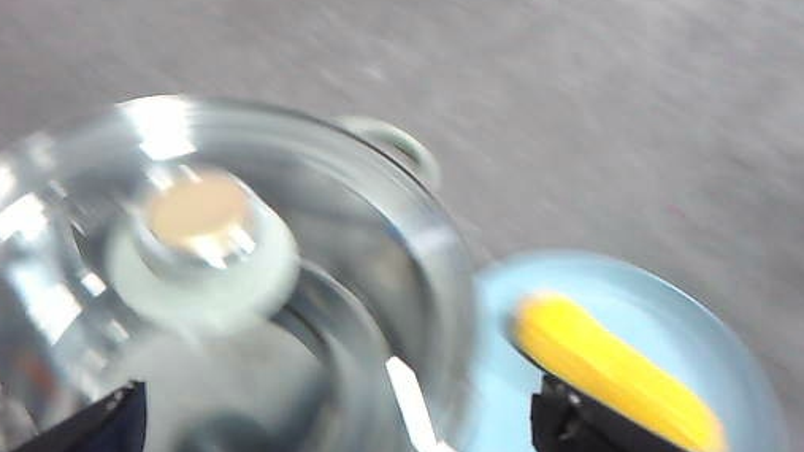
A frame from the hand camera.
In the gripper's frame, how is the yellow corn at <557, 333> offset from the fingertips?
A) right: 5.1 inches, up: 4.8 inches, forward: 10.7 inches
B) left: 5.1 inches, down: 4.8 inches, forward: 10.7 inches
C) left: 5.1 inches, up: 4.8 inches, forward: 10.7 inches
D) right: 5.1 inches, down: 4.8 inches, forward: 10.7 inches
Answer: D)
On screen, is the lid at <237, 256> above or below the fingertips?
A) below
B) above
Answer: B)
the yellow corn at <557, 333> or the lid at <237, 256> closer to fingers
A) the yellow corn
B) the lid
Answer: B)
